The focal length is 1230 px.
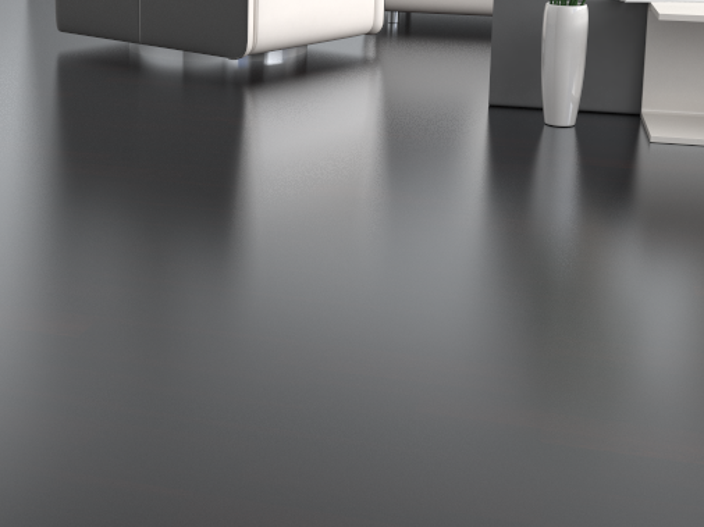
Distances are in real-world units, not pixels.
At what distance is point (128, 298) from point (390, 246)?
508 mm

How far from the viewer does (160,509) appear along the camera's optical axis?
133 centimetres

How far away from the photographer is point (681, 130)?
10.2 ft

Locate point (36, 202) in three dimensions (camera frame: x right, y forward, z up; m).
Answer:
(-0.61, 2.35, 0.11)

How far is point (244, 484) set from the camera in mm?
1384

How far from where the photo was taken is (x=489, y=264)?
6.93 feet

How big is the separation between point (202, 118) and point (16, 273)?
121 cm

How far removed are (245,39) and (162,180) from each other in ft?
4.04

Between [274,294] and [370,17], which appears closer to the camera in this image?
[274,294]

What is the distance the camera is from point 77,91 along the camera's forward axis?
340 centimetres

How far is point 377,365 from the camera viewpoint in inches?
67.0

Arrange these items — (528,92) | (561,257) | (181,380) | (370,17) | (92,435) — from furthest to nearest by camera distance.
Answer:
(370,17), (528,92), (561,257), (181,380), (92,435)

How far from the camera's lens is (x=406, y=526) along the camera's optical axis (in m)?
1.33

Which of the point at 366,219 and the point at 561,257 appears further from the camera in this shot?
the point at 366,219

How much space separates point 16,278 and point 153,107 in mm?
1342

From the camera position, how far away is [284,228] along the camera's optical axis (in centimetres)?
226

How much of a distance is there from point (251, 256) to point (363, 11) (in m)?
2.21

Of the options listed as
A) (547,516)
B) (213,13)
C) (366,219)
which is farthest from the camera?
(213,13)

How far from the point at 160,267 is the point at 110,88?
156 cm

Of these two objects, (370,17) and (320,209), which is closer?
(320,209)

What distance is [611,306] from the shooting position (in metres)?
1.95

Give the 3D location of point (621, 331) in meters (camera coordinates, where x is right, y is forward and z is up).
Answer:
(0.39, 1.86, -0.09)

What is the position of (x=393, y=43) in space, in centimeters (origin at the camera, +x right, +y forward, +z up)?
(15, 441, 79)
